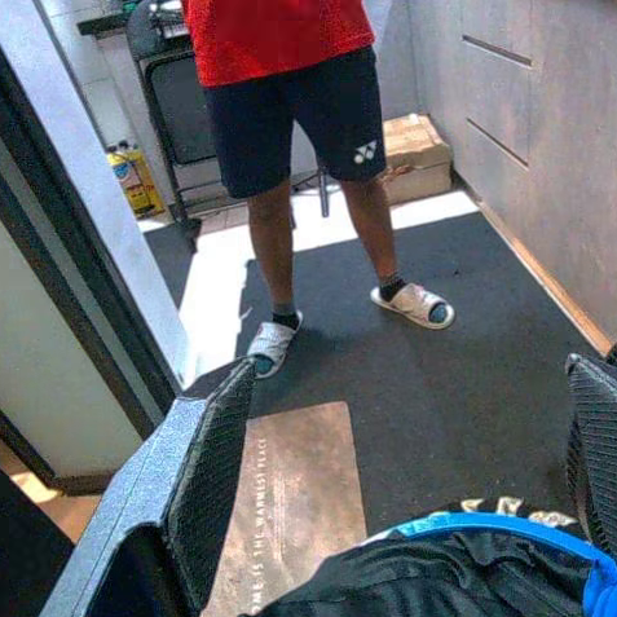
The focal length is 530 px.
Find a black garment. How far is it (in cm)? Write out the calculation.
Position in the image: (333, 96)
Endpoints: (216, 142), (381, 110)
Apparent size = √((381 - 216)² + (142 - 110)²) = 168 px
Physical size ≈ 34.3 cm
Depth = focal length · physical size / apparent size = 530 · 34.3 / 168 = 108.2 cm
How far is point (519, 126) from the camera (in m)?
1.271
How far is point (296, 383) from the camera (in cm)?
124.4
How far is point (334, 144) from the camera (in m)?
1.064
